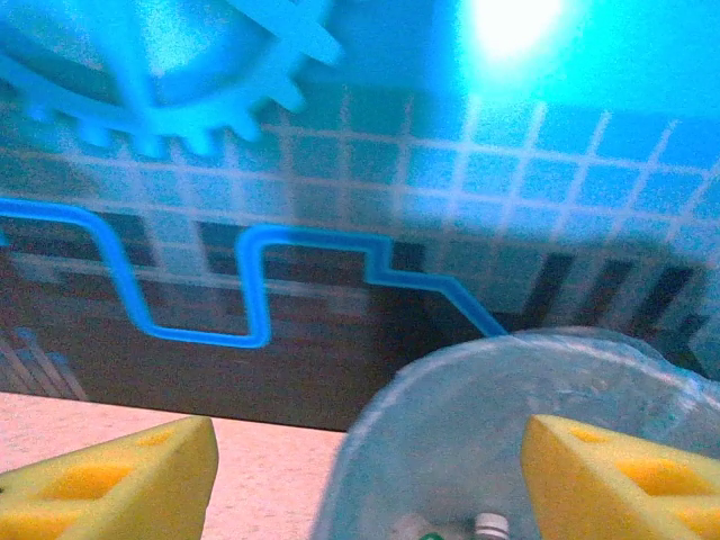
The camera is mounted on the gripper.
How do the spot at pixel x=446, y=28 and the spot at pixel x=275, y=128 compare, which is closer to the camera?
the spot at pixel x=446, y=28
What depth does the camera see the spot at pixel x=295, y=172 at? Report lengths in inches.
11.6in
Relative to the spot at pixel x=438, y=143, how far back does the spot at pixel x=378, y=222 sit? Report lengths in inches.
1.7in
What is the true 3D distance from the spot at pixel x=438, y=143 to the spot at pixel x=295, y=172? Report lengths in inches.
3.7in
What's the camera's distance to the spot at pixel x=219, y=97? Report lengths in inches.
10.4in
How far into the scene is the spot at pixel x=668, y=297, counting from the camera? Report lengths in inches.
13.1in
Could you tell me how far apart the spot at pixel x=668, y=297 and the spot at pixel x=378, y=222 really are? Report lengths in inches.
9.1in
